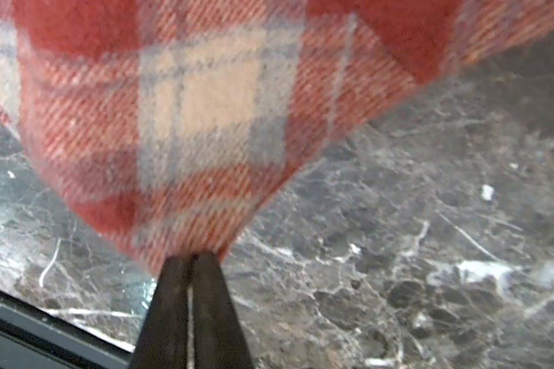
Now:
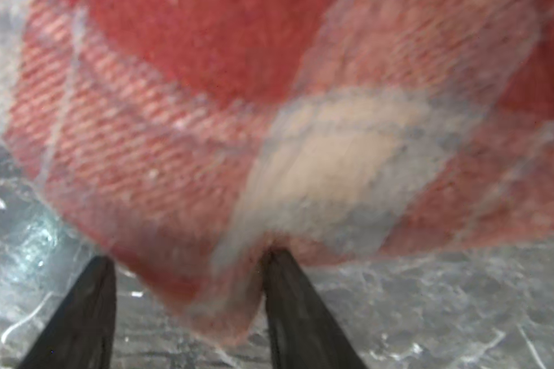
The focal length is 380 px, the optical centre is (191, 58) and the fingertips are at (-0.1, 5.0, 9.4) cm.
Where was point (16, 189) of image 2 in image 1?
[17, 162]
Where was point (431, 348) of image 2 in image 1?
[368, 246]
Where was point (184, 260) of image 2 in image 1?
[116, 175]
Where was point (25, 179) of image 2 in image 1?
[21, 153]
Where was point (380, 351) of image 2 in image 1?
[324, 255]
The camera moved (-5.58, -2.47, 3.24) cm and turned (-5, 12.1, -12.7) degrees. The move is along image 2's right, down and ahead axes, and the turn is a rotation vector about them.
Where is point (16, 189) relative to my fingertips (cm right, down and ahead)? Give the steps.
Same point in image 1: (17, 162)
Lens distortion: small
With the camera's turn undone = (17, 162) rotated by (5, -12.1, 12.7) degrees = (-106, 84)
Shift in x = -106 - 16 = -122 px
Pixels from centre = -106 - 191 = -297 px
Depth = (focal length × move right - pixels from centre × move ahead) / shift = (380 × (-5.58) - (-297) × 3.24) / (-122) = (-2120.4 - (-962.28)) / (-122) = -1158.12 / (-122) = 9.5 cm
Right of the camera ≈ -4.4 cm
Down from the camera ≈ 3.1 cm
Offset = (right, down, depth) - fingertips = (-4.4, 3.1, 9.5) - (-0.1, 5.0, 9.4) = (-4.3, -1.9, 0.1) cm
If I closed now, would that point be between the fingertips? maybe
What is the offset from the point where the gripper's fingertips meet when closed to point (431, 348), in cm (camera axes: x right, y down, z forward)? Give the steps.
Same point in image 1: (368, 246)
Lens distortion: small
With the camera's turn undone = (368, 246) rotated by (5, -12.1, 12.7) degrees = (237, 219)
Shift in x = 237 - 431 = -194 px
Pixels from centre = 237 - 191 = 46 px
Depth = (focal length × move right - pixels from centre × move ahead) / shift = (380 × (-5.58) - 46 × 3.24) / (-194) = (-2120.4 - 149.04) / (-194) = -2269.44 / (-194) = 11.7 cm
Right of the camera ≈ 7.4 cm
Down from the camera ≈ 8.4 cm
Offset = (right, down, depth) - fingertips = (7.4, 8.4, 11.7) - (-0.1, 5.0, 9.4) = (7.5, 3.4, 2.3) cm
If I closed now, would that point be between the fingertips? no
